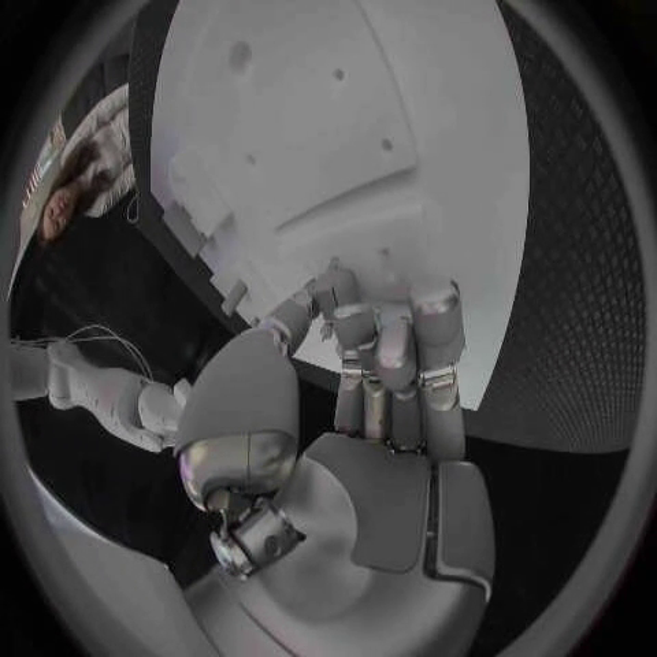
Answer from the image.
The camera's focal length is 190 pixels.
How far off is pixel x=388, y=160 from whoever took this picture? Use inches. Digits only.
2.6
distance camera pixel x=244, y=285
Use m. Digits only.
0.214
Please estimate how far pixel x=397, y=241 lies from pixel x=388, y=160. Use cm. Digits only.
3.5
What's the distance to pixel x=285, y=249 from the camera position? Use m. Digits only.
0.144
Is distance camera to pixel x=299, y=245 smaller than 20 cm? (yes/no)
yes
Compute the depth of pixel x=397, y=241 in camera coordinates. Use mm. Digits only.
92
